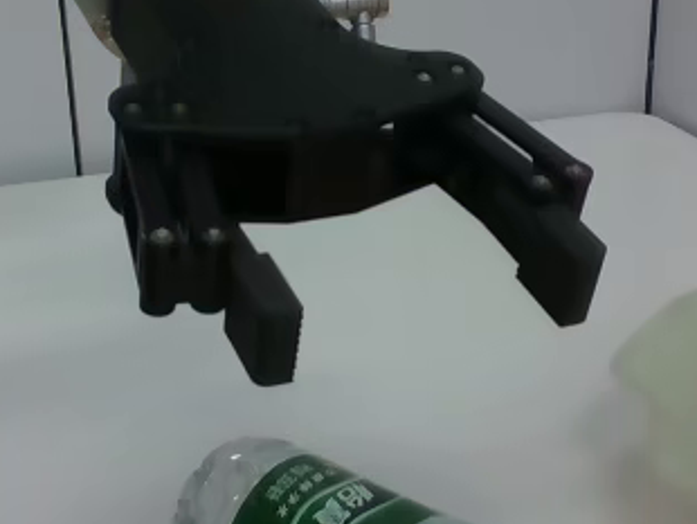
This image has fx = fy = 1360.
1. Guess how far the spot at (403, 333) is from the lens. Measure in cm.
65.6 cm
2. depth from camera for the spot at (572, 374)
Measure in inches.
24.4 in
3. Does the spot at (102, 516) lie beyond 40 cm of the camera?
yep
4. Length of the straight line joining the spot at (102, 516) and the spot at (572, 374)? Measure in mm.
224 mm
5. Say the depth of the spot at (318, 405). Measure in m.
0.594 m
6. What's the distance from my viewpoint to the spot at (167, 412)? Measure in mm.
589 mm
